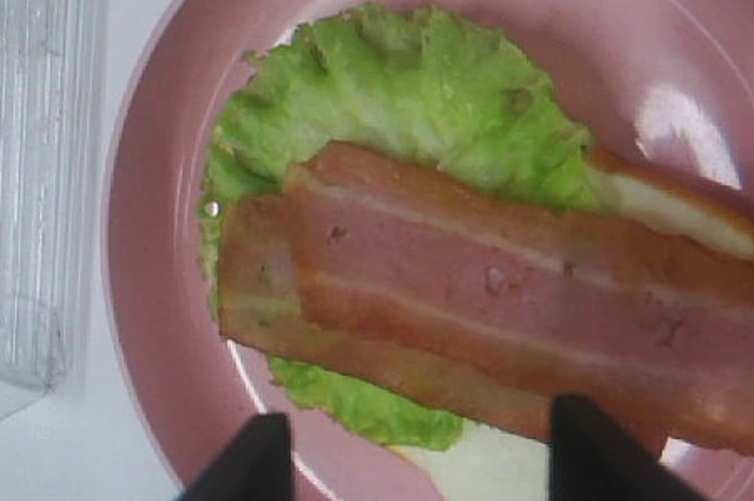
How close are the fingertips to the lettuce at (428, 86), distance-wise?
11.3 cm
How far sideways must you move the gripper to be aligned with the plate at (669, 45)?
6.4 cm right
how far in front of the tool tip is the plate, along the approach
9.9 cm
